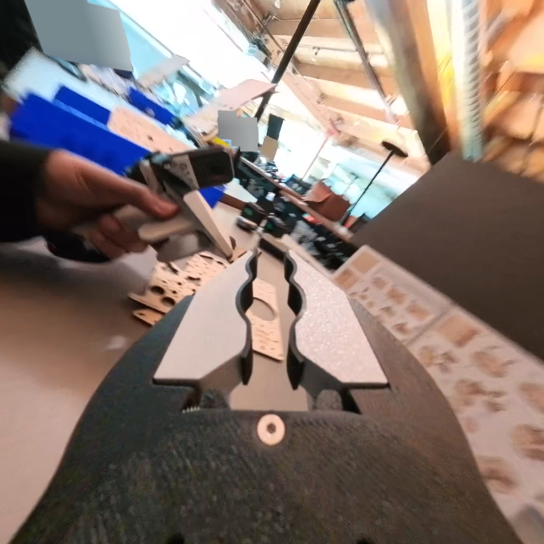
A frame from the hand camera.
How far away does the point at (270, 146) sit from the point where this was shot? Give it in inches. 106.1 inches
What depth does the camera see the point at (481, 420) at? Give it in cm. 28.5 centimetres
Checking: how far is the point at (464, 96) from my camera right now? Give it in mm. 2611 millimetres
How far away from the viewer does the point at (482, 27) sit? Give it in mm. 1997 millimetres
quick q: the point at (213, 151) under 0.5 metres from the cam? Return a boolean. true
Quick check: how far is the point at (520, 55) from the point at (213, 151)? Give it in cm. 397.9 centimetres
